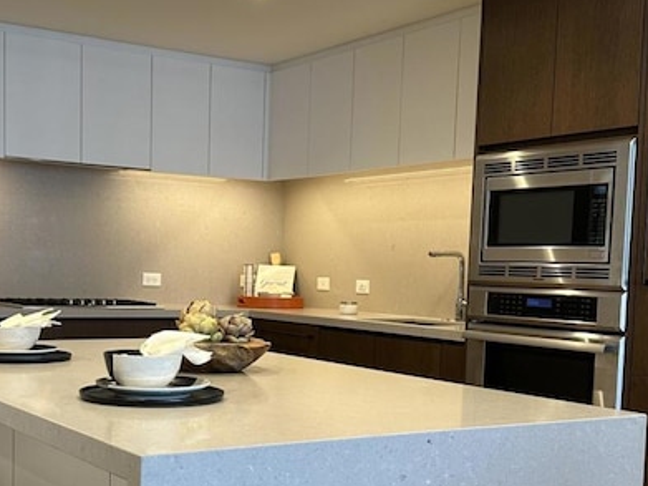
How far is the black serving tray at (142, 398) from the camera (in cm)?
164.5
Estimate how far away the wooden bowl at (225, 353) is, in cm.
215.6
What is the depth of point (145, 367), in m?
1.706
